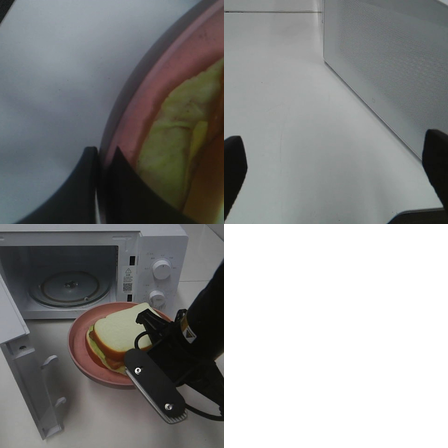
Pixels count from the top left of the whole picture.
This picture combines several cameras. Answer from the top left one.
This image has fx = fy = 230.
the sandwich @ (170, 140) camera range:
128 millimetres
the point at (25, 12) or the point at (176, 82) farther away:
the point at (25, 12)
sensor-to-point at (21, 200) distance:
259 millimetres
